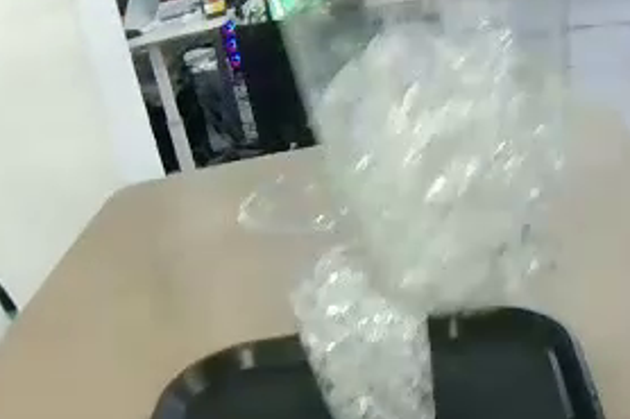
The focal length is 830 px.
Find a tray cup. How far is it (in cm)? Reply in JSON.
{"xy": [370, 365], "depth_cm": 39.8}
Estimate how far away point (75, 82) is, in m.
1.744
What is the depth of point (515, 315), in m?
0.503
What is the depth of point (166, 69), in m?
3.011
